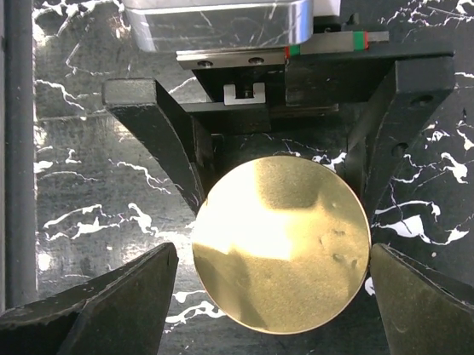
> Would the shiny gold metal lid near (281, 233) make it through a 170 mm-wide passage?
yes
